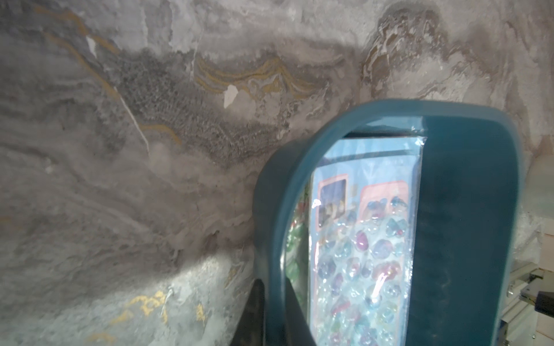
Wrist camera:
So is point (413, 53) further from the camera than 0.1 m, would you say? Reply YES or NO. YES
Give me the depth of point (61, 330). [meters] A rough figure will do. 0.09 m from the camera.
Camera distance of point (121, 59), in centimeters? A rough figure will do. Approximately 9 cm.
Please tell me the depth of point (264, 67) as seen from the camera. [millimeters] Roughly 116 mm from the viewpoint.
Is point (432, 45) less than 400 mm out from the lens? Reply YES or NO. YES
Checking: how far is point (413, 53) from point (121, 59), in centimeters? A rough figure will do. Straight line: 21 cm.
